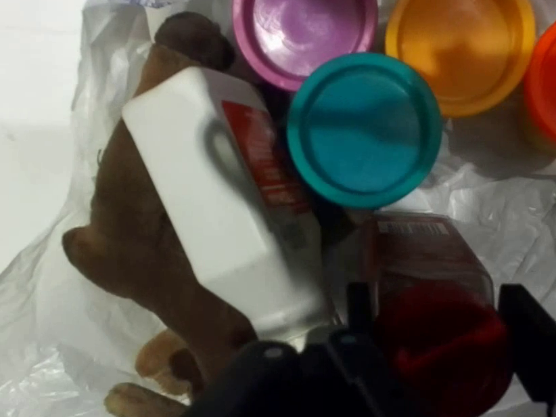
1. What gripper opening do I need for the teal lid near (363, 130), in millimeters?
~49 mm
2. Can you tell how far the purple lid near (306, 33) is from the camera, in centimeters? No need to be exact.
~18 cm
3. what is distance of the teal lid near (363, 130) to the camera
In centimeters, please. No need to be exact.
~16 cm
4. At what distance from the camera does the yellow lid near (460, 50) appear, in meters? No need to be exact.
~0.17 m
